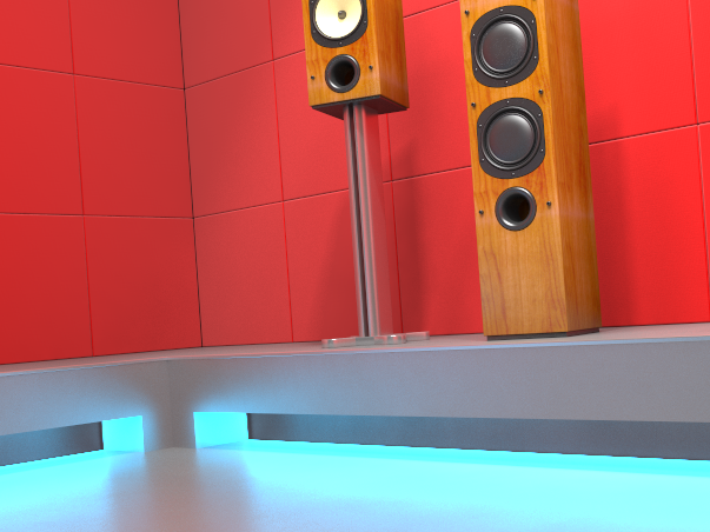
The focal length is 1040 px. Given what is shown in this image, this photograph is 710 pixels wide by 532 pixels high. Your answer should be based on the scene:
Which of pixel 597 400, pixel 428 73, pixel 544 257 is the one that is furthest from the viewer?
pixel 428 73

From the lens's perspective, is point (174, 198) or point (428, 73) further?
point (174, 198)

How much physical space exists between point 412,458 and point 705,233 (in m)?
0.97

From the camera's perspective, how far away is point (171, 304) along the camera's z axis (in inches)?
154

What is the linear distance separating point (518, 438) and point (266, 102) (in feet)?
5.98

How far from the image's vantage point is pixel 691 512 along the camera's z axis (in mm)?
1579

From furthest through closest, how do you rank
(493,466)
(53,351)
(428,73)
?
(53,351), (428,73), (493,466)

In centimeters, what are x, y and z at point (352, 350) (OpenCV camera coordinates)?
(-1, 19, 241)

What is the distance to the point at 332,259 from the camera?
3532 mm

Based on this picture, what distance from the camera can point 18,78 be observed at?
3.51 metres

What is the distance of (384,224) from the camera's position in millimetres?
2864

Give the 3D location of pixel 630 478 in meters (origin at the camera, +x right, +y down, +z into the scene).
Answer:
(0.50, 0.39, 1.91)

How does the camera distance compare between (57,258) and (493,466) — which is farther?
(57,258)

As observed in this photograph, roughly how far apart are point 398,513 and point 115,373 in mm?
1262

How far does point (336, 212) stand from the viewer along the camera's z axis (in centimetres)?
352

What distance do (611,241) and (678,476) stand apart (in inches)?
41.3

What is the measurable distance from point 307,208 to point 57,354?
100cm

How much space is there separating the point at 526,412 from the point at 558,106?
72 cm

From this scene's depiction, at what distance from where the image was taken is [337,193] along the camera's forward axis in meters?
3.51

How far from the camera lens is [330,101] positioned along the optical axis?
2.76 m

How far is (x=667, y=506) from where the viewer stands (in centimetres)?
163

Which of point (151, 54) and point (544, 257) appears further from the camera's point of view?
point (151, 54)

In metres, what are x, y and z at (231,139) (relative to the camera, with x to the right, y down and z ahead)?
(-0.46, -0.47, 3.87)
